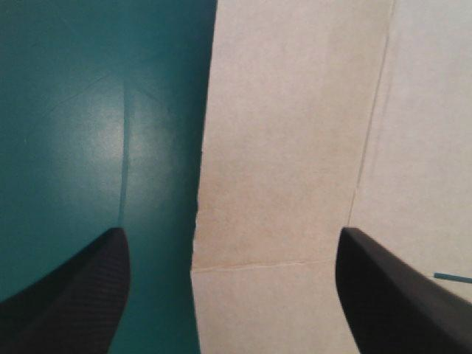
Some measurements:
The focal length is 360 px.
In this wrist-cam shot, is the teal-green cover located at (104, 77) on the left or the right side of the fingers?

left

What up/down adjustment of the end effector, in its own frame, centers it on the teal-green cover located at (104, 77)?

1.5 in up

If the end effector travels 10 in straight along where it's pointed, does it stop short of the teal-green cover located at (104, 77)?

nope

